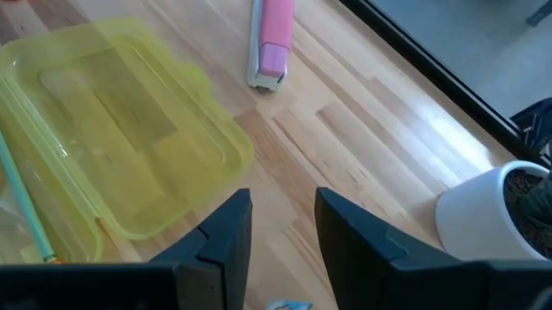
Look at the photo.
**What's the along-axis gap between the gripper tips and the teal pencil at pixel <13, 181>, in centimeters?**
about 11.8cm

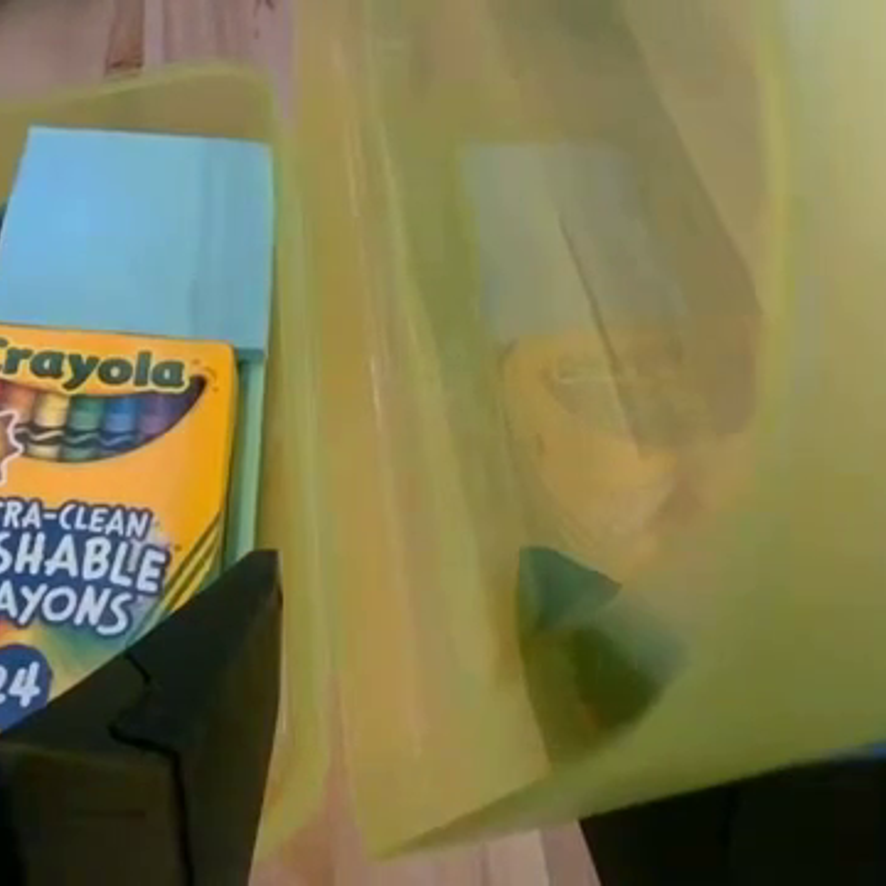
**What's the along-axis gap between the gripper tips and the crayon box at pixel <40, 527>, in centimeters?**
about 4.7cm

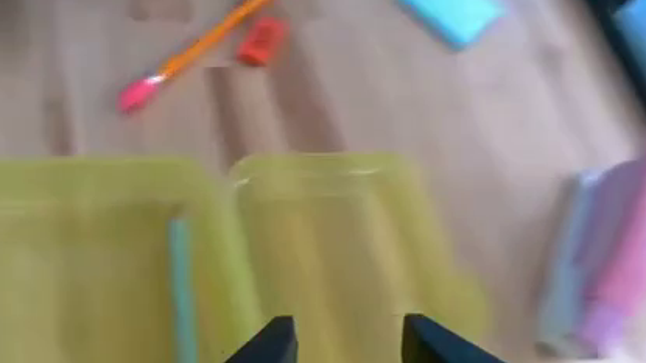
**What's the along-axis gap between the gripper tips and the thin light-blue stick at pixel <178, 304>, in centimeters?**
about 15.3cm

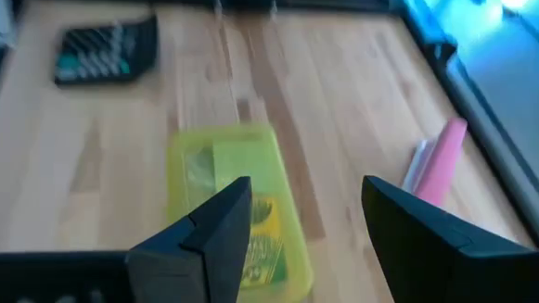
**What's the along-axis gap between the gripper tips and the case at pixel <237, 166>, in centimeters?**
about 26.5cm

